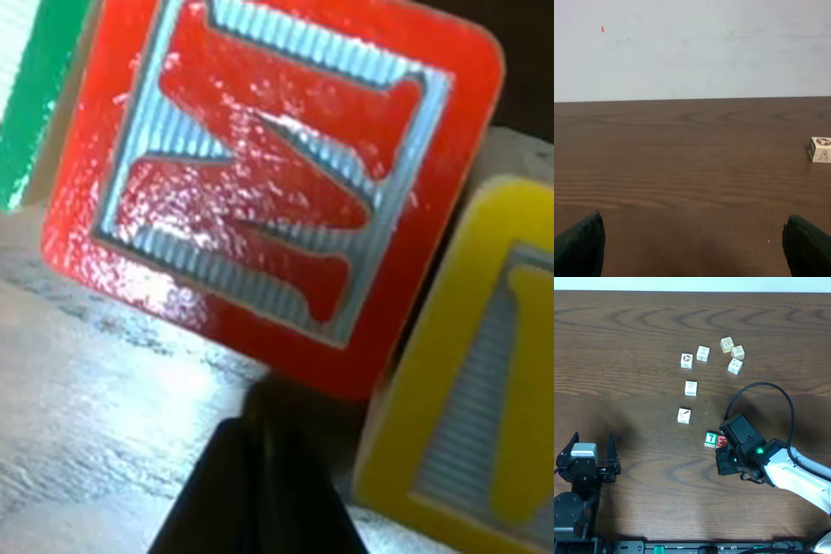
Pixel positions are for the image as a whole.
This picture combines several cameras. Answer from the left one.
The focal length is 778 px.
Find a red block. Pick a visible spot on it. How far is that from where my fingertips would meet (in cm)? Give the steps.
Where the fingertips would meet: at (246, 482), depth ≈ 9.5 cm
Red block: at (268, 151), depth ≈ 5.9 cm
Ahead = object depth - fingertip depth = 5.9 - 9.5 = -3.6 cm
Right of the fingertips ≈ 0.2 cm
Down from the fingertips ≈ -3.8 cm
Straight-line distance = √(ahead² + right² + down²) = √((-3.6)² + 0.2² + (-3.8)²) = 5.2 cm
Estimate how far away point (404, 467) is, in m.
0.061
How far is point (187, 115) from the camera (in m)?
0.060
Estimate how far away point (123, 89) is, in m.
0.061
